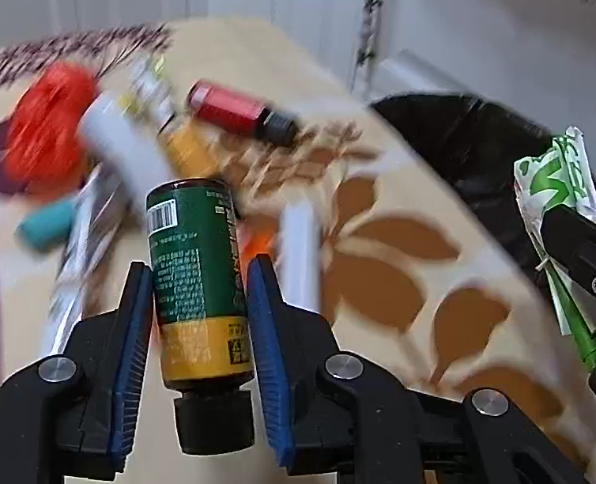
Of the surface at [554, 107] and the surface at [222, 448], which sits deeper in the scene?
=> The surface at [554, 107].
Of the surface at [153, 48] and the surface at [345, 295], which sits deeper in the scene?
=> The surface at [153, 48].
Of the surface at [170, 347] and the surface at [274, 397], which sits deeper in the scene?
=> The surface at [170, 347].
Where along the depth axis is the surface at [507, 88], counting from the camera?
=> Approx. 56.4 centimeters.
Based on this photo, what's the distance between the surface at [170, 347] and the surface at [554, 107]?
=> Approx. 56.2 centimeters.
